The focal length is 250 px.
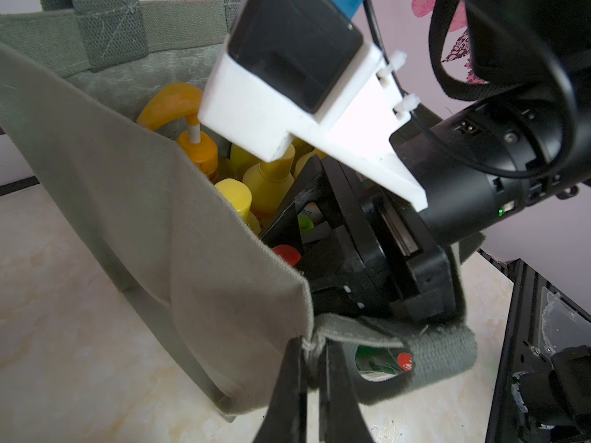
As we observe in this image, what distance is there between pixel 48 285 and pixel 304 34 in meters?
0.416

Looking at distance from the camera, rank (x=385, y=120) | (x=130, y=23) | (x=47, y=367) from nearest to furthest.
(x=385, y=120), (x=130, y=23), (x=47, y=367)

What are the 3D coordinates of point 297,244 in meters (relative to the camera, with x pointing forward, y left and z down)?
(0.158, -0.002, 0.013)

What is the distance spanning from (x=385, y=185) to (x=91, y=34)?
177 mm

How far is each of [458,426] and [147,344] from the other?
17.35 inches

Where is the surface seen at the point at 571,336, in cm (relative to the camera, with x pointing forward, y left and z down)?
(50.2, -59.0, 23.0)

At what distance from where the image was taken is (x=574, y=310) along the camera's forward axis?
1.796ft

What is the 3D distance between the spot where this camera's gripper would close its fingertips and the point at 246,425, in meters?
0.272

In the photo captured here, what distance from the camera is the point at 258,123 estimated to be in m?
0.076

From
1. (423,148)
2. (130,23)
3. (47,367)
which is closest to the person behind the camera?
(423,148)

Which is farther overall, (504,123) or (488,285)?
(488,285)

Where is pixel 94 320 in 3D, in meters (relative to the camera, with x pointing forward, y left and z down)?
(0.314, 0.240, 0.111)

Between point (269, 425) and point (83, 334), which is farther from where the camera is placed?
point (83, 334)

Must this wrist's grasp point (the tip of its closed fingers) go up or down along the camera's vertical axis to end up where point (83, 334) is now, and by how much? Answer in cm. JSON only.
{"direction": "down", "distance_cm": 7.5}

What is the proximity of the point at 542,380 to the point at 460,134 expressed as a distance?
468 mm

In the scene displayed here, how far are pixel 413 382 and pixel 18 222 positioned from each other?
0.490m

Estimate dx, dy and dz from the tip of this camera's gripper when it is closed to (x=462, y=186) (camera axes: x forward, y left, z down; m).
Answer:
(0.008, -0.069, -0.061)

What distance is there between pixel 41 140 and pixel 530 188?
24.6cm

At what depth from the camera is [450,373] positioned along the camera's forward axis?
0.104 m

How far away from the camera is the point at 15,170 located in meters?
0.391

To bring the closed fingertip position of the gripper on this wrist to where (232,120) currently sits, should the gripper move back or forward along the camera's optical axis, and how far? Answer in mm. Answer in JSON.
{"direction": "back", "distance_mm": 21}

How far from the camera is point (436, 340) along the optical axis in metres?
0.104

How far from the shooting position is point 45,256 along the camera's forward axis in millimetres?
337

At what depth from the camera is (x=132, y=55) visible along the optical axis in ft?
0.528

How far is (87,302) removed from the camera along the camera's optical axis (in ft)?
1.058

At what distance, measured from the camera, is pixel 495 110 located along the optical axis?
108mm
